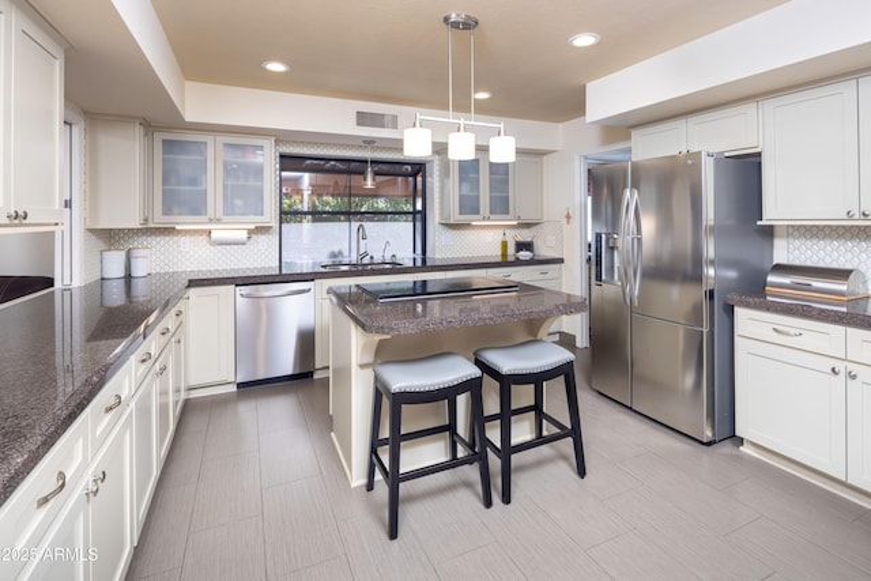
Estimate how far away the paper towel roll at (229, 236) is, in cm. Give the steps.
Edge pixels: (209, 237), (250, 237)
Physical size ~ 35.9 cm
Size in the image = 250 - 209 = 41 px
Focal length ~ 460 px
Depth = focal length * physical size / size in the image = 460 * 35.9 / 41 = 402.8 cm
